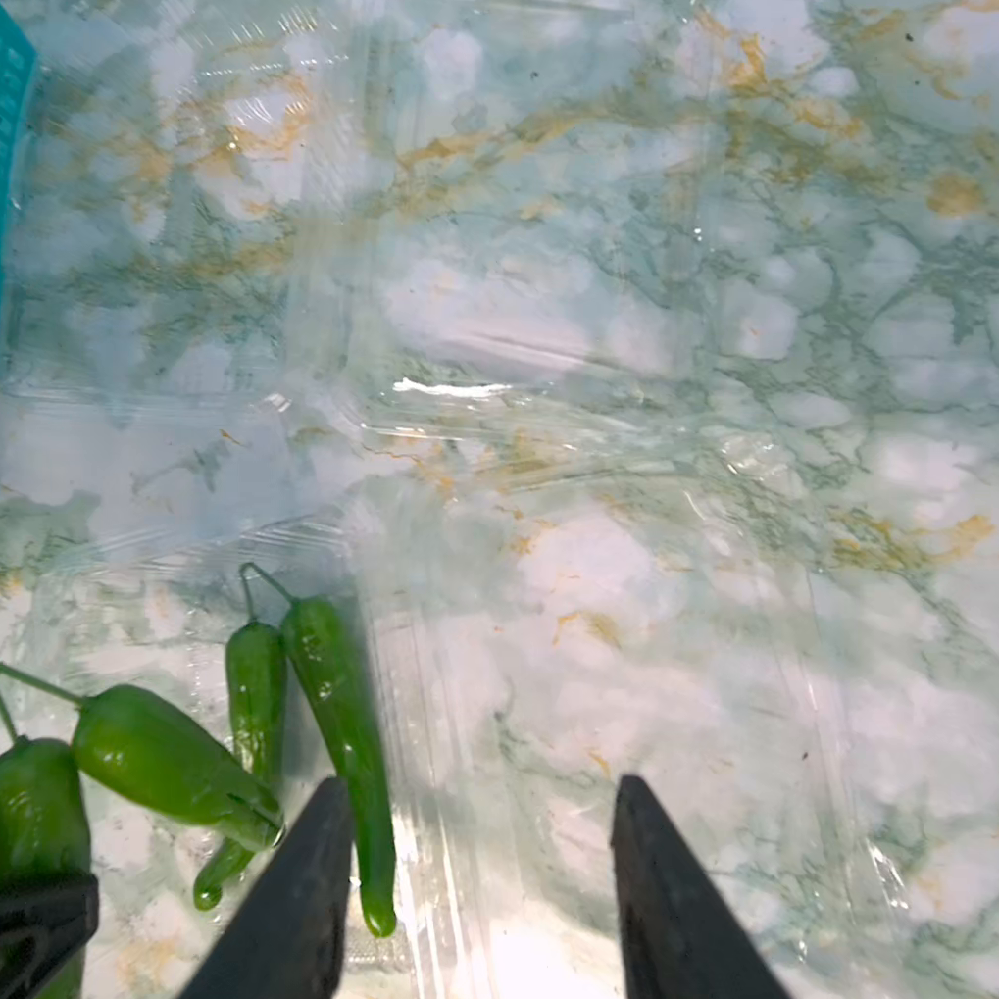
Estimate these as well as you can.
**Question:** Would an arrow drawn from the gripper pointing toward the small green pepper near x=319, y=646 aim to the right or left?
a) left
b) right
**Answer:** a) left

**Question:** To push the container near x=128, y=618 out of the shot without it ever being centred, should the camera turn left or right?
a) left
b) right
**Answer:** b) right

